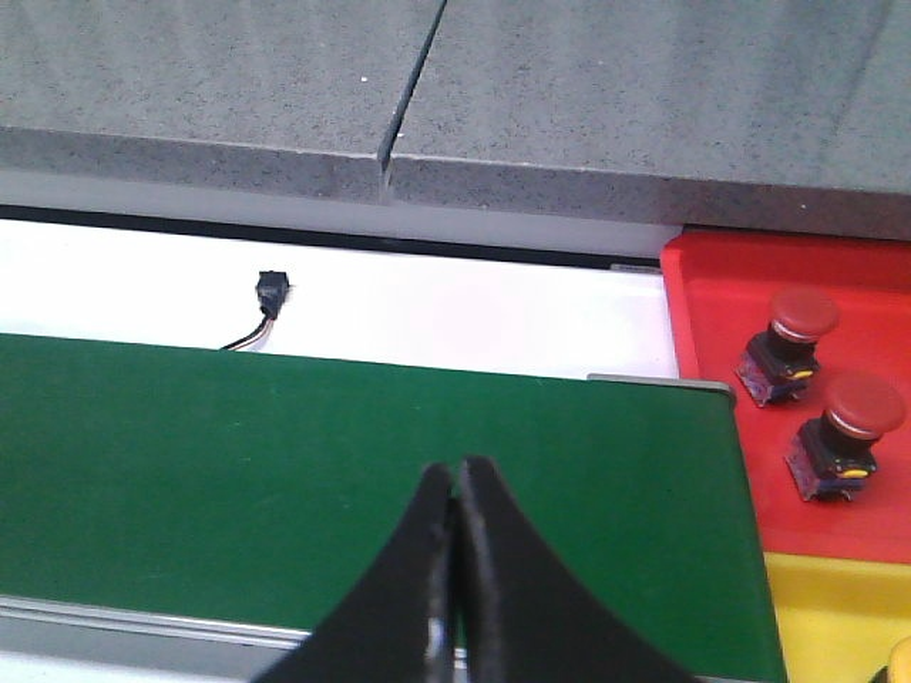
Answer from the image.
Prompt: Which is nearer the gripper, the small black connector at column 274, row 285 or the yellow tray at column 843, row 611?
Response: the yellow tray

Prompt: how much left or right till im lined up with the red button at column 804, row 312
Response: right by 19.8 centimeters

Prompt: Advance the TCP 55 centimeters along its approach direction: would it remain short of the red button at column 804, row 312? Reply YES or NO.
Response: NO

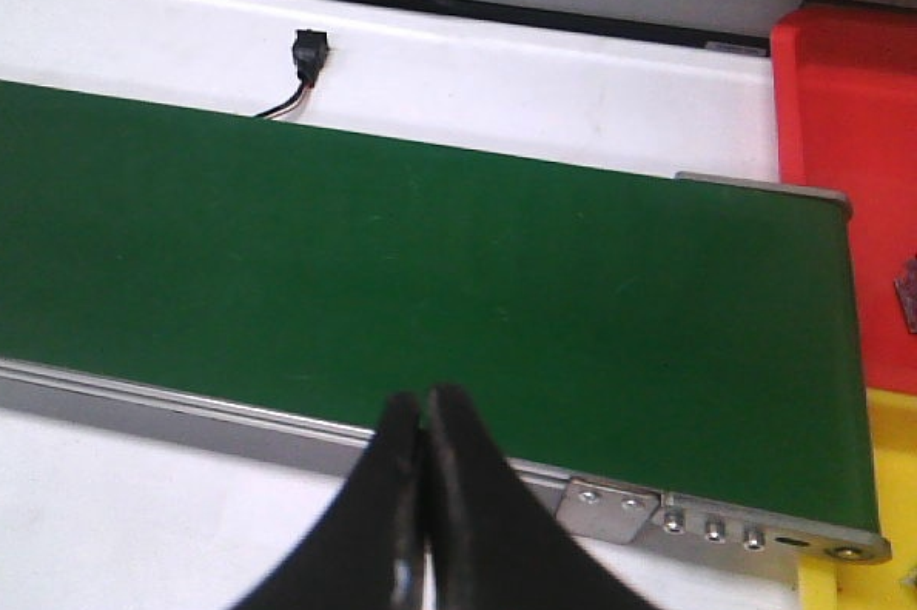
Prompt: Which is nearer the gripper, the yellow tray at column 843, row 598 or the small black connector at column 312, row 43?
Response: the yellow tray

